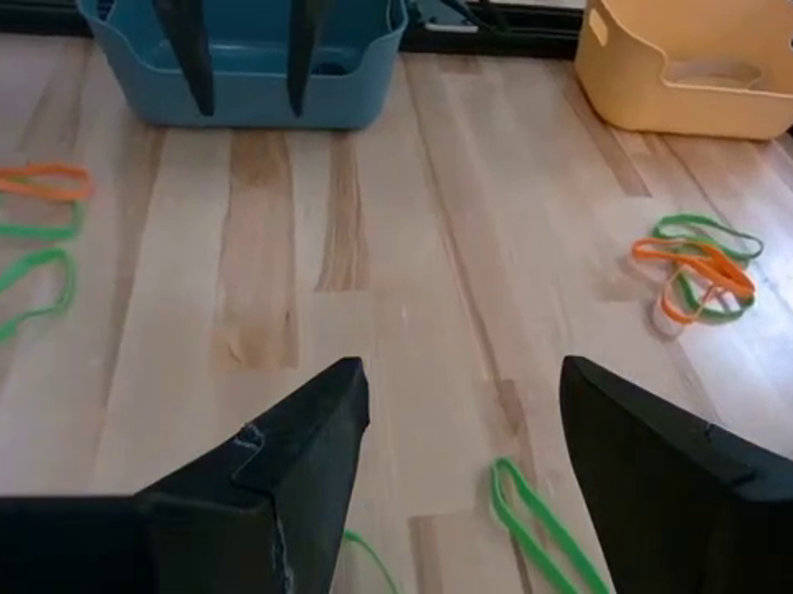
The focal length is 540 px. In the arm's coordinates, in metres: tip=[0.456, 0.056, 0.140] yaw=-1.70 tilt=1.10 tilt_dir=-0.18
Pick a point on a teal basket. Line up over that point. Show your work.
Teal basket: at (250, 99)
Going straight down, the gripper lands at: (411, 579)
Offset right in the picture: about -0.118 m
Offset up in the picture: about 0.283 m
Picture right, in the arm's axes = (cos(yaw), sin(yaw)) = (cos(-1.70), sin(-1.70)) = (-0.129, -0.992)
Picture up, in the arm's axes = (-sin(yaw), cos(yaw)) = (0.992, -0.129)
Move = offset right * picture right + offset up * picture up = -0.118 * (-0.129, -0.992) + 0.283 * (0.992, -0.129) = (0.296, 0.081) m
Target = tip + move = (0.456, 0.056) + (0.296, 0.081) = (0.752, 0.137) m
Length of the move = sqrt(0.296^2 + 0.081^2) = 0.307 m
Lined up before the move (within 0.02 m)? 0.307 >= 0.02, so no
